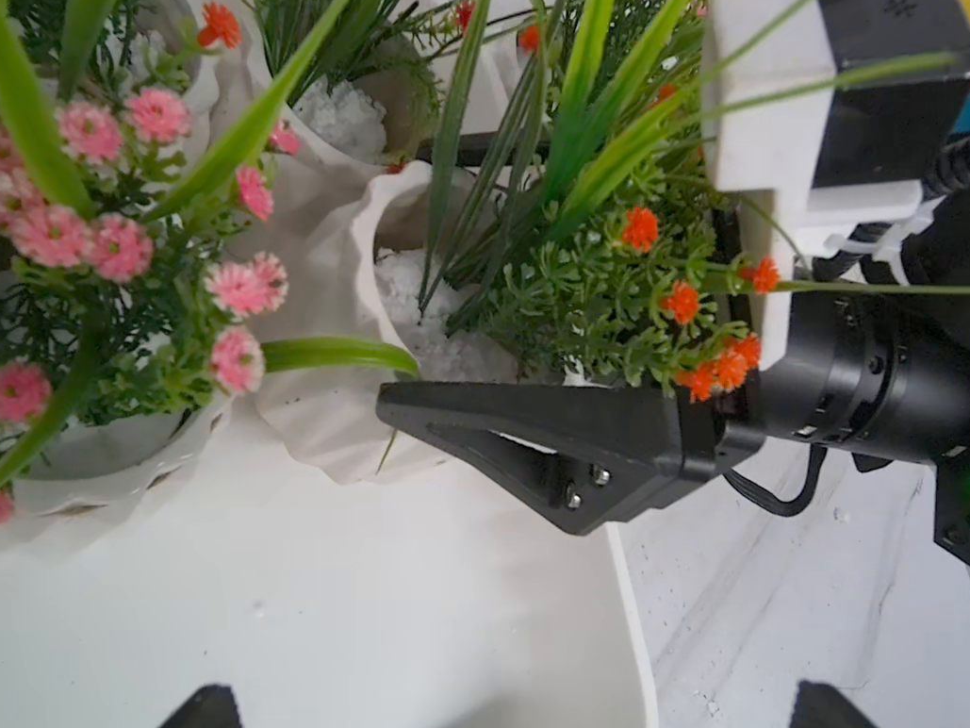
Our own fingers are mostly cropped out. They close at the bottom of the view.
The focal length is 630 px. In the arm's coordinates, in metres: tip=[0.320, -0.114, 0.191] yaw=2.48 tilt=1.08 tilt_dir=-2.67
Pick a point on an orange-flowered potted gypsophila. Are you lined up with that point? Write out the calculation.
Orange-flowered potted gypsophila: pixel (330, 420)
Spot straight below the gripper: (194, 697)
Gap right in the image ≈ 0.011 m
Gap up in the image ≈ 0.077 m
Image right, in the arm's axes = (cos(yaw), sin(yaw)) = (cos(2.48), sin(2.48)) = (-0.789, 0.614)
Image up, in the arm's axes = (-sin(yaw), cos(yaw)) = (-0.614, -0.789)
Move = gap right × image right + gap up × image up = 0.011 × (-0.789, 0.614) + 0.077 × (-0.614, -0.789) = (-0.056, -0.054) m
Goal = tip + move = (0.320, -0.114) + (-0.056, -0.054) = (0.264, -0.168) m
Length of the move = √((-0.056)² + (-0.054)²) = 0.078 m
Lined up (within 0.02 m)? 0.078 ≥ 0.02, so no
